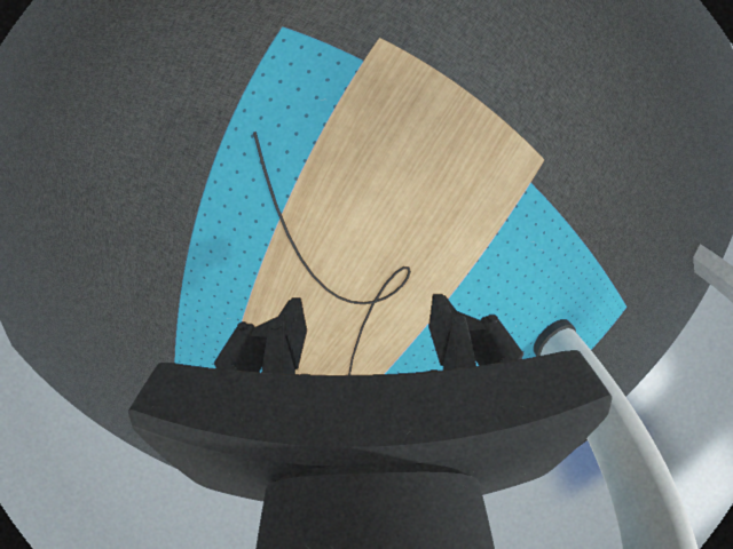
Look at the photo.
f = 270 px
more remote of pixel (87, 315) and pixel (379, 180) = pixel (87, 315)
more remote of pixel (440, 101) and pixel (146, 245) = pixel (146, 245)
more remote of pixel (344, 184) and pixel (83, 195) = pixel (83, 195)
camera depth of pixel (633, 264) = 1158 mm
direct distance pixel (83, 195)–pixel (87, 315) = 931 mm
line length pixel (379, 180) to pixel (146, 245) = 1265 mm
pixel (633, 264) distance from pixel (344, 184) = 2015 mm
